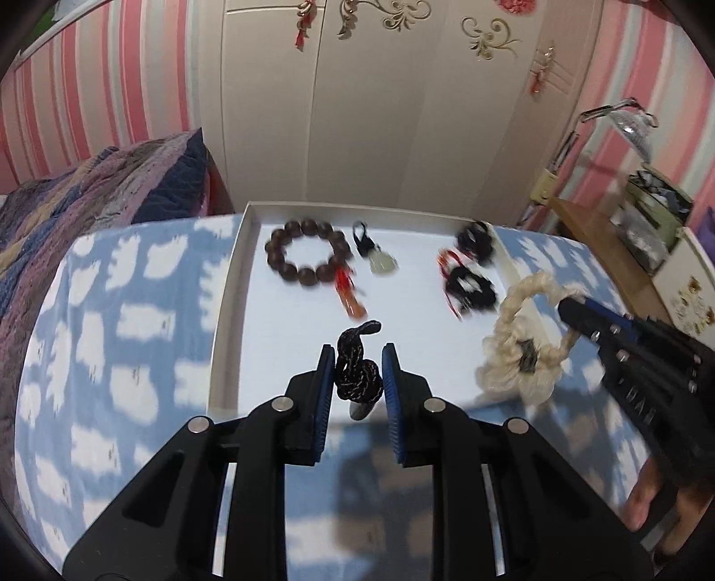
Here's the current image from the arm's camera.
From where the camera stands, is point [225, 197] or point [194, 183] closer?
Point [194, 183], I think.
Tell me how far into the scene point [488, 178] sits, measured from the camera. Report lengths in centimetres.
About 110.0 centimeters.
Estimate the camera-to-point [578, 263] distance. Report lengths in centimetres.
Somewhere near 40.8 centimeters.
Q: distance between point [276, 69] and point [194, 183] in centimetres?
45.3 centimeters
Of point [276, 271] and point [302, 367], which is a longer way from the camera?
Probably point [276, 271].
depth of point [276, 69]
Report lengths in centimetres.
I'd estimate 64.6 centimeters.
